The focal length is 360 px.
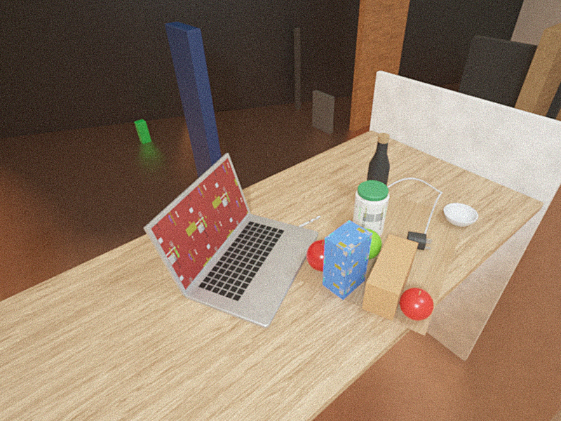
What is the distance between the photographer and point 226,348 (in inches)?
29.54

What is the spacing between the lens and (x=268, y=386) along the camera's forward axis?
2.244 feet

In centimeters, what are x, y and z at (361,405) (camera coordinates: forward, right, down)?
(150.8, 34.0, 81.9)

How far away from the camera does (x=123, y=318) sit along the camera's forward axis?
0.818 metres

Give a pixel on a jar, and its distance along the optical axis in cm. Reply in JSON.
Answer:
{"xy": [371, 205], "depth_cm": 91.2}

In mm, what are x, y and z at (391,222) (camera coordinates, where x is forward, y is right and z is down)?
(1039, 321, 33)

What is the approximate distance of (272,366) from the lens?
2.346ft

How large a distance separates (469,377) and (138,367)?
1470mm

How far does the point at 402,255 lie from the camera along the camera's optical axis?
81.0 centimetres

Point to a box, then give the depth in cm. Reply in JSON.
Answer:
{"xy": [389, 276], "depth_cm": 76.4}

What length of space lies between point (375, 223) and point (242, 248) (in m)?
0.358

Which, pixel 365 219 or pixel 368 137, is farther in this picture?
pixel 368 137

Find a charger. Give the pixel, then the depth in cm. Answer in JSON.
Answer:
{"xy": [419, 239], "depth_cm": 92.4}

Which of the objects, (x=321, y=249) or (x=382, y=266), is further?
(x=321, y=249)

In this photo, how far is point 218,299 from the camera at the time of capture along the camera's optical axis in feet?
2.741

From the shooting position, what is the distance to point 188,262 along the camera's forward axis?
0.855m

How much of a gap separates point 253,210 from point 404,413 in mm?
1088

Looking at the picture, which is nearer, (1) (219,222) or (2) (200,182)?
(2) (200,182)

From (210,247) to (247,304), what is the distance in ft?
0.622

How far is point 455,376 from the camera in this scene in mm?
1588
